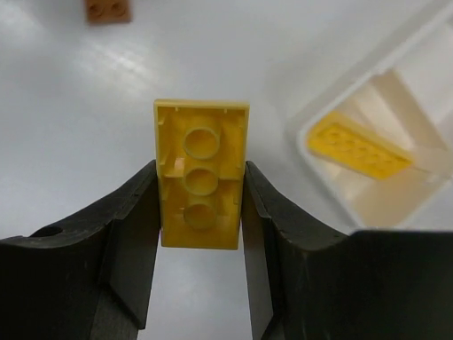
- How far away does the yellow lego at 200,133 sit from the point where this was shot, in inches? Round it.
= 5
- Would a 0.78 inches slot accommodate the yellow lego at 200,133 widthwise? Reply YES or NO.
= NO
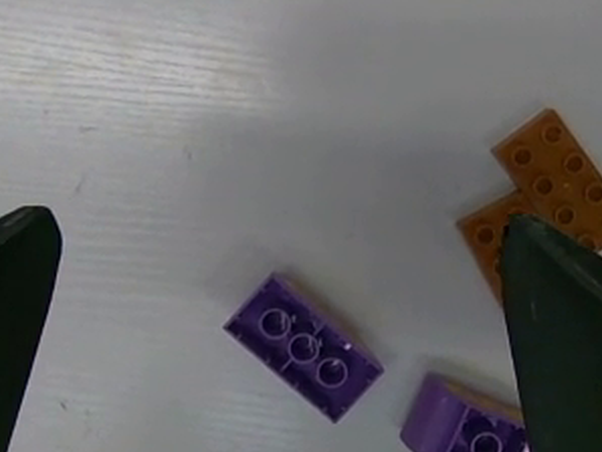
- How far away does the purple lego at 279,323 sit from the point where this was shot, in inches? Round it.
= 13
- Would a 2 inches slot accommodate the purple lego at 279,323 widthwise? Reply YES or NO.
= YES
